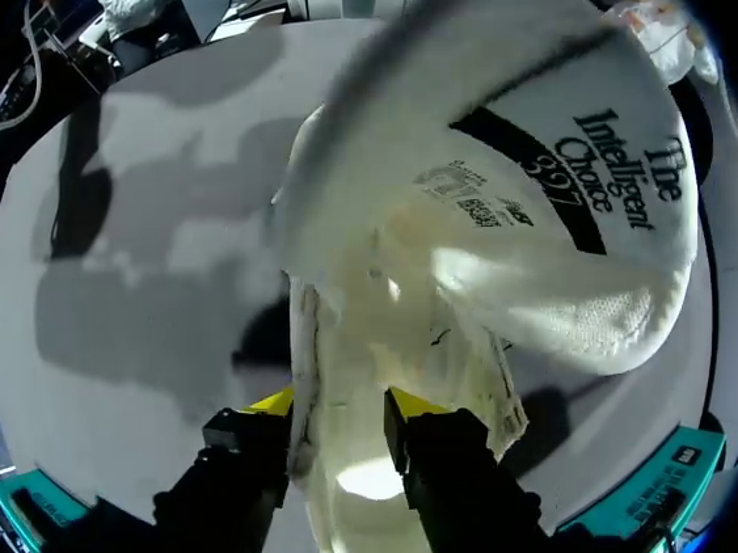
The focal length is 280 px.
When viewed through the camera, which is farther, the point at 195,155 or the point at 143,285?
the point at 195,155

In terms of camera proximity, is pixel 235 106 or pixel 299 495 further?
pixel 235 106

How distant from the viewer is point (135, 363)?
15.7cm

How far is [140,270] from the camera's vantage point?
170mm

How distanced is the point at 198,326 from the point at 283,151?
0.146m

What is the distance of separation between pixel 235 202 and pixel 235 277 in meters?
0.057

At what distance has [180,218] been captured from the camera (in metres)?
0.179

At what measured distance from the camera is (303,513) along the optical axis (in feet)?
0.492

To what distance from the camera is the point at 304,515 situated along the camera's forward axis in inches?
5.88

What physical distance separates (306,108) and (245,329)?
186mm

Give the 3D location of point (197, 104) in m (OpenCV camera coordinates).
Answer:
(-0.168, -0.175, 0.198)

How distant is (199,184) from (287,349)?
14.9 cm

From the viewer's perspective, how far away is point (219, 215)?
0.182 meters

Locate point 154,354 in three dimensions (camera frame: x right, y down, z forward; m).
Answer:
(-0.165, 0.058, 0.161)

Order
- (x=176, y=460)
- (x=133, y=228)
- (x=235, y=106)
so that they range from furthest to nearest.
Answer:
(x=235, y=106) → (x=133, y=228) → (x=176, y=460)

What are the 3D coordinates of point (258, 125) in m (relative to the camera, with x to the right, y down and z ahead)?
(-0.091, -0.130, 0.197)

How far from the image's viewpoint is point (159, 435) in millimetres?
149

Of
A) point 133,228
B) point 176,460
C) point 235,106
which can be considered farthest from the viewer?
point 235,106

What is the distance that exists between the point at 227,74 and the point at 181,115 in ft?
0.218

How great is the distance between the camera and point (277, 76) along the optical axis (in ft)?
0.682

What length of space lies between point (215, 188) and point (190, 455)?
0.213 metres

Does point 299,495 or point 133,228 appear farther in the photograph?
point 133,228

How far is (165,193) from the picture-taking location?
0.181 m
